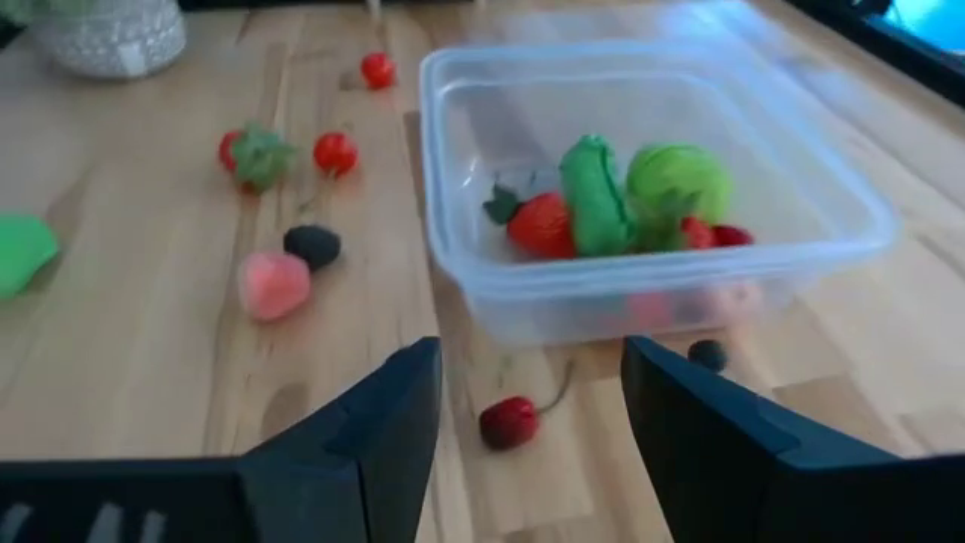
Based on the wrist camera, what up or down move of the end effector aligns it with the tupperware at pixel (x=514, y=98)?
5.1 cm up
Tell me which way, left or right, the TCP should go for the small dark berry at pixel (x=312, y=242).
left
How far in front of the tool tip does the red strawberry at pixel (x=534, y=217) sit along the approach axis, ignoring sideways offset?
12.9 cm
